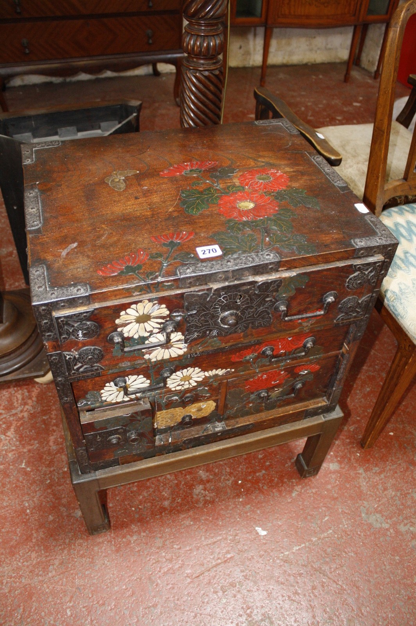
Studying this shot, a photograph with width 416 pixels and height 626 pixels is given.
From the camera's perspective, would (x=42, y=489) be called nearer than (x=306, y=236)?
No

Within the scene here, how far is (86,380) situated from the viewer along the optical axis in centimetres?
93

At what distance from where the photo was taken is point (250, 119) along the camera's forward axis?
9.45 ft

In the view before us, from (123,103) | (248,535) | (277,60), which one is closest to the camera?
(248,535)

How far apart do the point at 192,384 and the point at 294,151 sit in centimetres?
62

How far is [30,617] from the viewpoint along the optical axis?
1.14 metres

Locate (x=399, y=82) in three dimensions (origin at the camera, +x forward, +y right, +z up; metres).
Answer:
(3.36, 1.32, 1.59)

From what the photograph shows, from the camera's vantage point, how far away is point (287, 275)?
35.1 inches

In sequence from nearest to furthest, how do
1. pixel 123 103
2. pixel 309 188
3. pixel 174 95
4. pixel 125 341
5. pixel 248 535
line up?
pixel 125 341 < pixel 309 188 < pixel 248 535 < pixel 123 103 < pixel 174 95

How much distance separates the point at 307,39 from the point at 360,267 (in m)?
3.24

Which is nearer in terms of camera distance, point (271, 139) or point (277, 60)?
point (271, 139)

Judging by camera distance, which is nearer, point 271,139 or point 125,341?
point 125,341

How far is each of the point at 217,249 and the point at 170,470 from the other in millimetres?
592

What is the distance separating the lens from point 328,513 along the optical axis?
136 cm

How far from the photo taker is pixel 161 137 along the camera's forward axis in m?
1.22

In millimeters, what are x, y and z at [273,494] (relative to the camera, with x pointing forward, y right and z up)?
(1396, 189, -519)

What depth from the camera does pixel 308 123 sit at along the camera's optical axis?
2846 mm

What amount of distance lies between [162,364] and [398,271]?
669 mm

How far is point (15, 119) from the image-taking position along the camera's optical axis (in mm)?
1551

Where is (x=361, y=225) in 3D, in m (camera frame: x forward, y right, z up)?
(0.98, 0.31, 0.18)

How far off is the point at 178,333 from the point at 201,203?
0.94ft

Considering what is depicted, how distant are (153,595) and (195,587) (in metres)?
0.11

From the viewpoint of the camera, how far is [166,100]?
3051 millimetres
